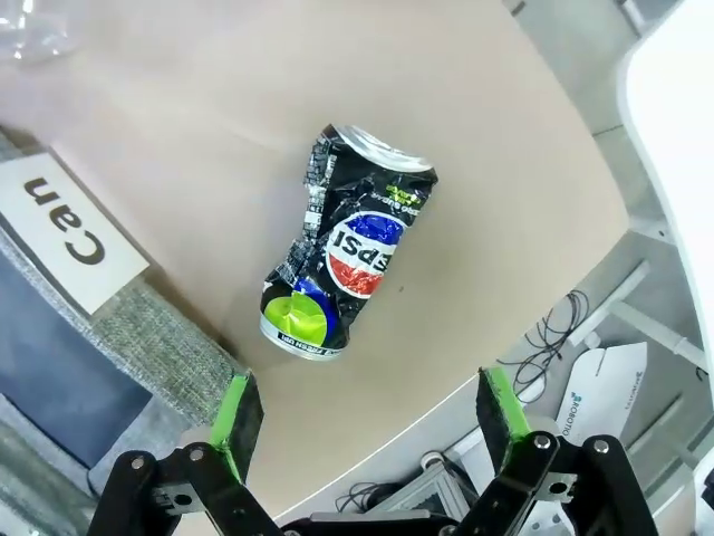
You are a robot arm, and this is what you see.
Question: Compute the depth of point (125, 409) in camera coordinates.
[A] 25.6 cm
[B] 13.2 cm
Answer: A

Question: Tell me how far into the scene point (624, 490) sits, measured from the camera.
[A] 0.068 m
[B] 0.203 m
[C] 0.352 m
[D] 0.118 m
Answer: A

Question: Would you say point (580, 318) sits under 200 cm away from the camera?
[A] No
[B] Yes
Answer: B

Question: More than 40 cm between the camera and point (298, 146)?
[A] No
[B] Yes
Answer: A

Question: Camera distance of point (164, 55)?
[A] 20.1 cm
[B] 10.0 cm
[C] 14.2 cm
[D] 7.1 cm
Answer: A

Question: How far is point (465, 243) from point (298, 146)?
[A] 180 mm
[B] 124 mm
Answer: B

